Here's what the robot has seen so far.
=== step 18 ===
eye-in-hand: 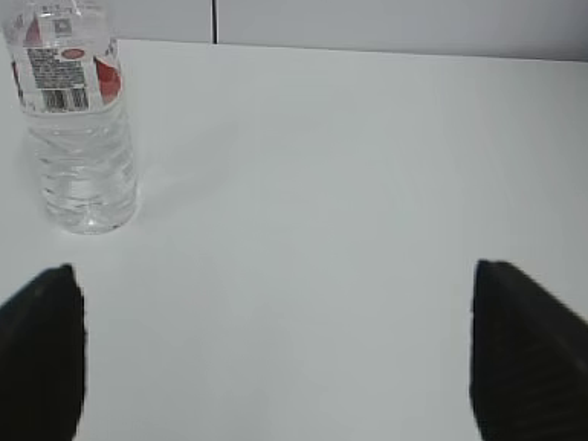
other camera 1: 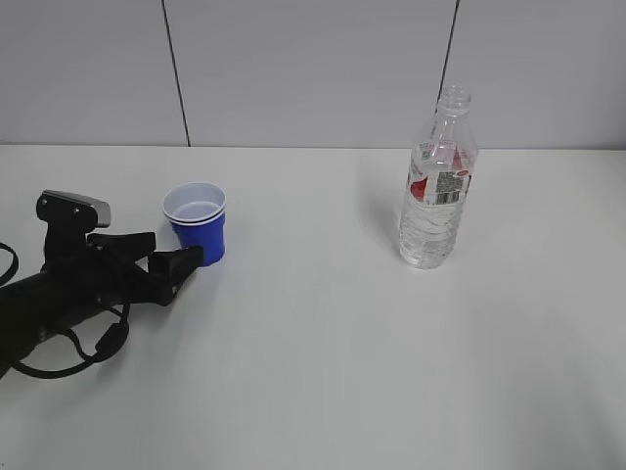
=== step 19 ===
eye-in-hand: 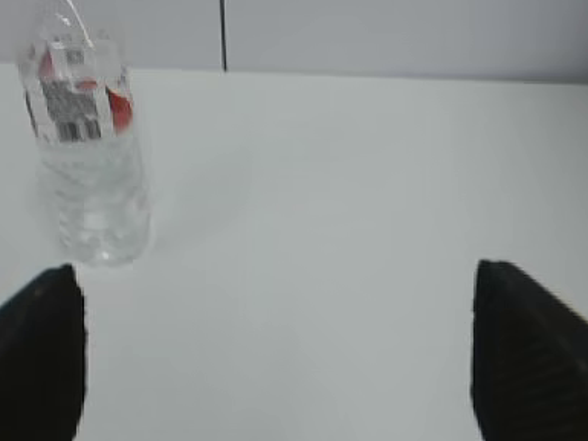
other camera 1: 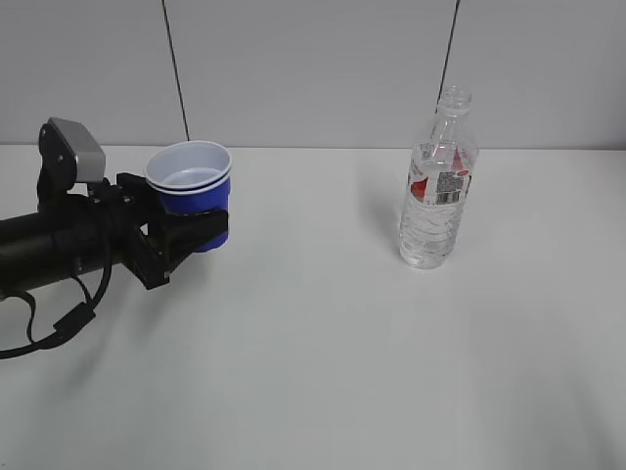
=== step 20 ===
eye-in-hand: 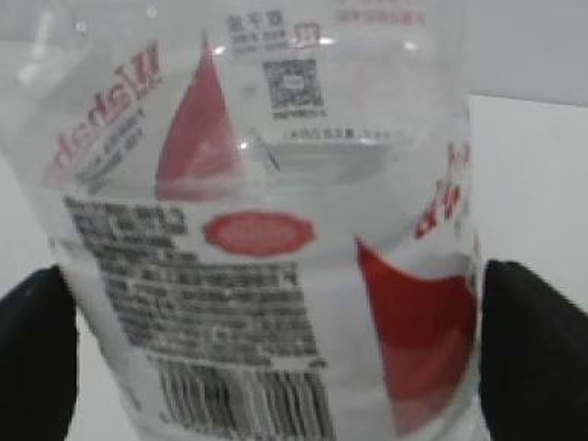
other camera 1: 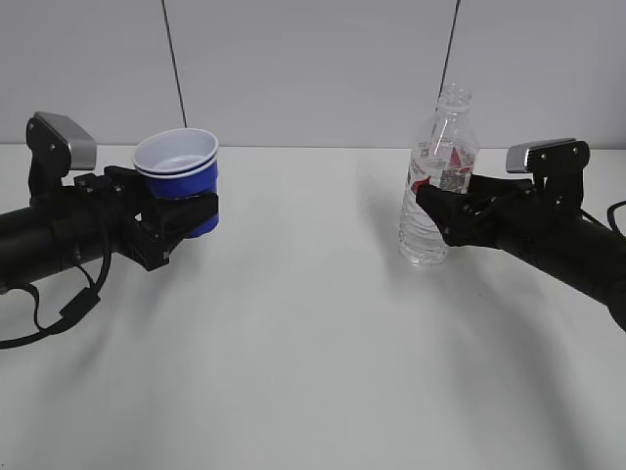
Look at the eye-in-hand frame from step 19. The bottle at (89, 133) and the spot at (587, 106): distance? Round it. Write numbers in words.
Forty-seven centimetres.

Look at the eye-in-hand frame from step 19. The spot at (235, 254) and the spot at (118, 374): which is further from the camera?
The spot at (235, 254).

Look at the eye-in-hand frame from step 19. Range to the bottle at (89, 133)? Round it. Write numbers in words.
Forty-six centimetres.

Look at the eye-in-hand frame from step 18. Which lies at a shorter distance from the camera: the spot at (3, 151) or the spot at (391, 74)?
The spot at (3, 151).

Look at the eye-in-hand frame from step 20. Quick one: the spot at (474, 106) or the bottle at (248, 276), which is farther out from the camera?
The spot at (474, 106).

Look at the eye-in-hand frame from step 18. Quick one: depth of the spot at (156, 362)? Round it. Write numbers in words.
Forty-four centimetres.

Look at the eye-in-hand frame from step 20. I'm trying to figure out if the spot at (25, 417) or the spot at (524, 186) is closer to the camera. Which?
The spot at (25, 417).

